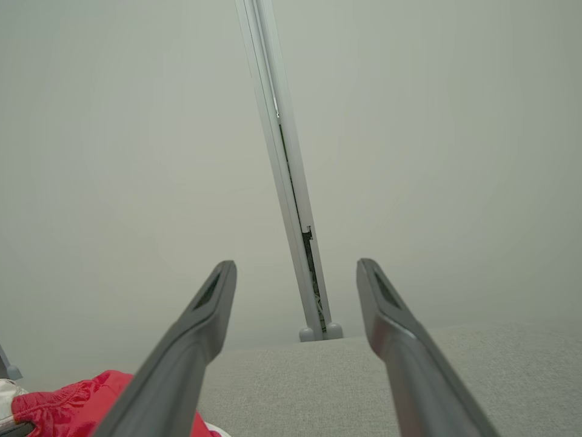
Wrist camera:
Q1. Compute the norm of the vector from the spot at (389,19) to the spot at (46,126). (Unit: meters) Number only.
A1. 0.825

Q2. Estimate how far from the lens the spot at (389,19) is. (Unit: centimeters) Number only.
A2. 59.6

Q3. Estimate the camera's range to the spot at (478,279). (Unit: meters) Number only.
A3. 0.687

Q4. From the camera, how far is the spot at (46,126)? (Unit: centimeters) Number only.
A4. 71.7

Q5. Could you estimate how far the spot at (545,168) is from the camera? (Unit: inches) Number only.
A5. 24.3

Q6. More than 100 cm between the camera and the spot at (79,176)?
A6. Nope.

